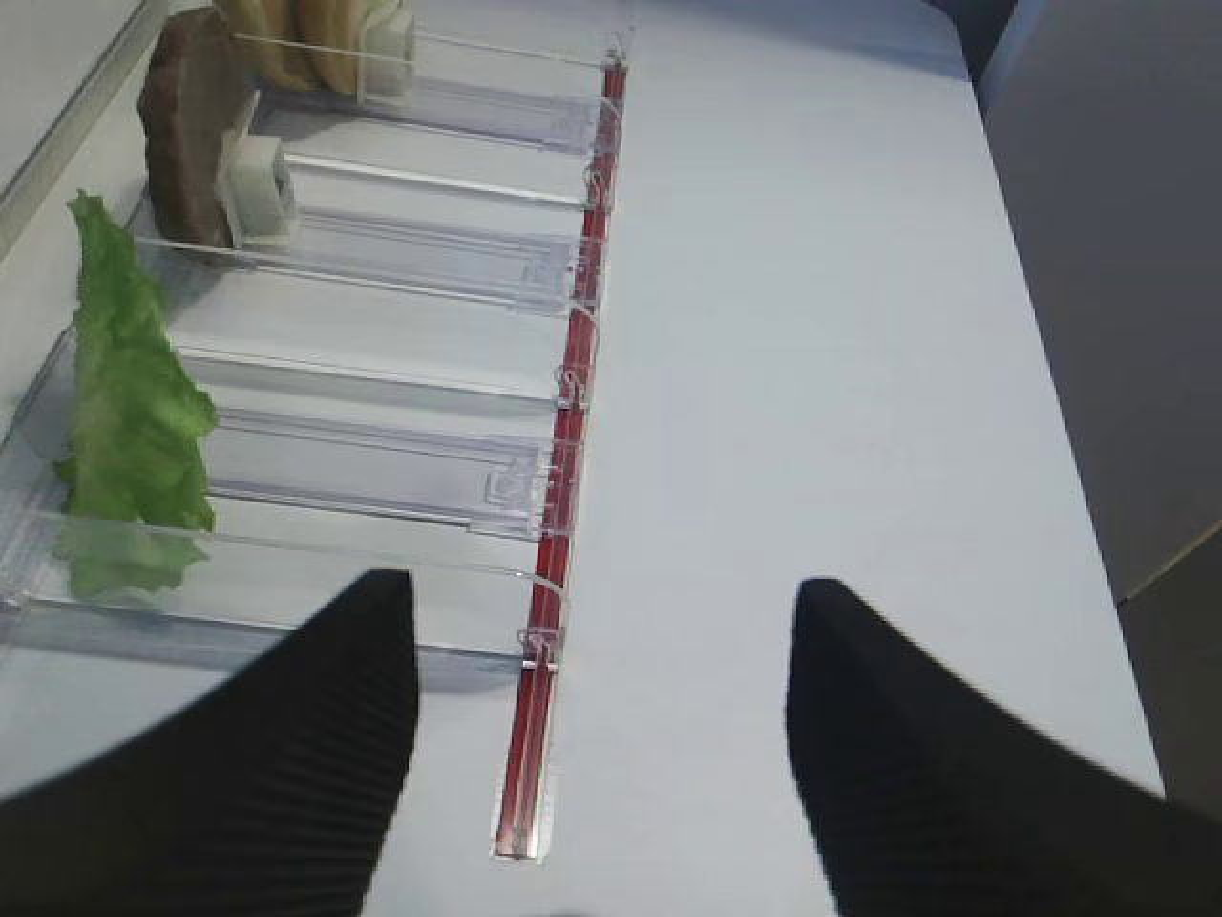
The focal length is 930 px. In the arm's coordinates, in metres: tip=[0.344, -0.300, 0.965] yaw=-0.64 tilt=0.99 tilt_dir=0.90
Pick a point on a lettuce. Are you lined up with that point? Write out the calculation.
Lettuce: at (134, 411)
Spot straight below the gripper: (577, 895)
Gap right in the image ≈ -0.148 m
Gap up in the image ≈ 0.130 m
Image right, in the arm's axes = (cos(yaw), sin(yaw)) = (cos(-0.64), sin(-0.64)) = (0.802, -0.597)
Image up, in the arm's axes = (-sin(yaw), cos(yaw)) = (0.597, 0.802)
Move = gap right · image right + gap up · image up = -0.148 · (0.802, -0.597) + 0.130 · (0.597, 0.802) = (-0.041, 0.193) m
Goal = tip + move = (0.344, -0.300) + (-0.041, 0.193) = (0.303, -0.107) m
Distance to move = √((-0.041)² + 0.193²) = 0.197 m
Lined up (within 0.02 m)? 0.197 ≥ 0.02, so no
